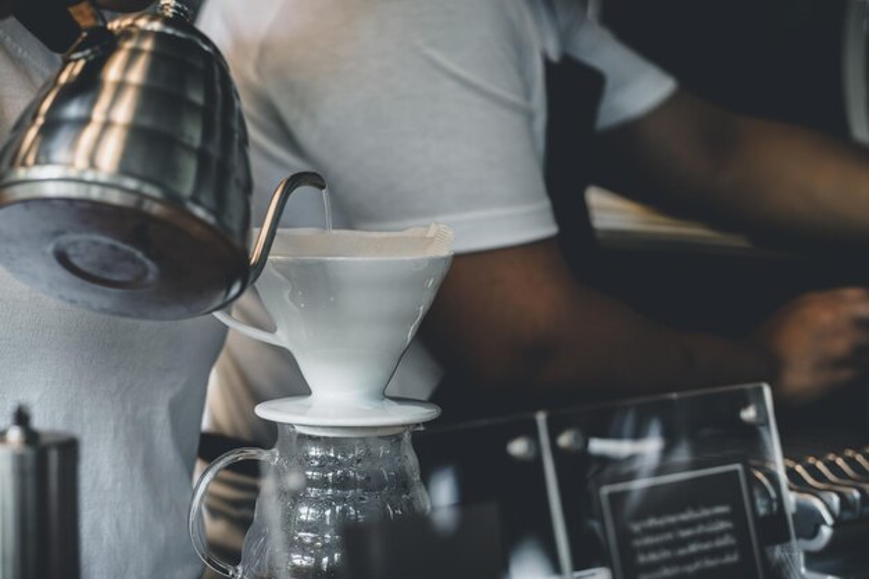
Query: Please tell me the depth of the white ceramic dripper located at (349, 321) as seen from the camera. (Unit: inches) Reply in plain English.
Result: The estimated depth of the white ceramic dripper located at (349, 321) from the camera is 29.8 inches.
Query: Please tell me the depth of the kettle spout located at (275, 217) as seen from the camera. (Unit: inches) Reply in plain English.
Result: The estimated depth of the kettle spout located at (275, 217) from the camera is 27.8 inches.
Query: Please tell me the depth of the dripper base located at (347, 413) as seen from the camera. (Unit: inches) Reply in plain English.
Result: The estimated depth of the dripper base located at (347, 413) from the camera is 28.9 inches.
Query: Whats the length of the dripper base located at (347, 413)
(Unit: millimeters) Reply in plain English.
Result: The longest side of the dripper base located at (347, 413) is approximately 96 millimeters.
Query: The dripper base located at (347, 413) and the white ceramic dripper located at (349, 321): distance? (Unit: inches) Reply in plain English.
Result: The 3D distance between the dripper base located at (347, 413) and the white ceramic dripper located at (349, 321) comes to 2.0 inches.
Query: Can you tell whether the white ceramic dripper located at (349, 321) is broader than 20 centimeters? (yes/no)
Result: No.
